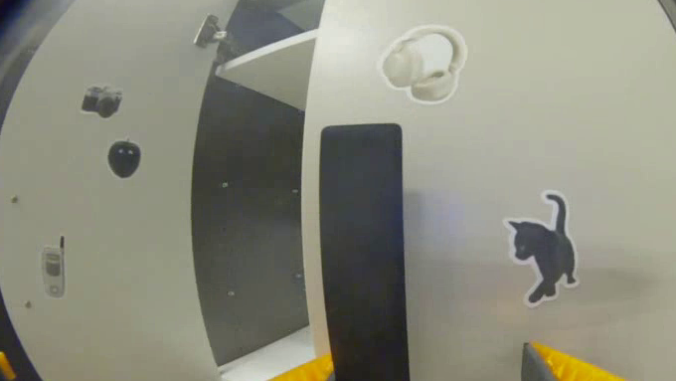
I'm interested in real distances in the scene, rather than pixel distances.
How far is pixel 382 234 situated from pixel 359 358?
57 millimetres

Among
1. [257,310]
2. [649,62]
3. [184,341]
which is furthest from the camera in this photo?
[257,310]

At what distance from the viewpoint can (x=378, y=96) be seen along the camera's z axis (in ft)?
0.54

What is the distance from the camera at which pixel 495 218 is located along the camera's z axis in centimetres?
13.5

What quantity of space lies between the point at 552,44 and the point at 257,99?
0.41 meters

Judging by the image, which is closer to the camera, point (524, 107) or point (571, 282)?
point (571, 282)

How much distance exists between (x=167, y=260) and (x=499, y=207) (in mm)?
319

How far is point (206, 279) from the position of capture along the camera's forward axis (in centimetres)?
35.2

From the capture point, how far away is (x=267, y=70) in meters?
0.39

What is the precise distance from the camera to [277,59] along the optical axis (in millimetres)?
364

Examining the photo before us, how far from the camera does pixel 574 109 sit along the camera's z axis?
0.416 feet

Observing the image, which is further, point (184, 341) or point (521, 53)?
point (184, 341)

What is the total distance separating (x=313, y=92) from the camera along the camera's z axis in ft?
0.58

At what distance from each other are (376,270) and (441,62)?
0.419 feet

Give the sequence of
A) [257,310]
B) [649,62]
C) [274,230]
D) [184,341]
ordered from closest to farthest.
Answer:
1. [649,62]
2. [184,341]
3. [257,310]
4. [274,230]

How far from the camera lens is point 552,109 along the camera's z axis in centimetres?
13.1

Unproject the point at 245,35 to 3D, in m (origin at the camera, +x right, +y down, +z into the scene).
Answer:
(-0.156, -0.257, 0.407)

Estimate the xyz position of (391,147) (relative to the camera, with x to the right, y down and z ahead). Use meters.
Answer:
(0.019, -0.018, 0.115)

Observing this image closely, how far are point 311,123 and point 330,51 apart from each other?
55mm

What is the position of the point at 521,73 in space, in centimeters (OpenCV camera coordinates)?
(9.2, -7.5, 13.9)

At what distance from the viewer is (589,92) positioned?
124mm

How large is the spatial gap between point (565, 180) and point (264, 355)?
439mm

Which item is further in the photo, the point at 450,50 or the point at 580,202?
the point at 450,50
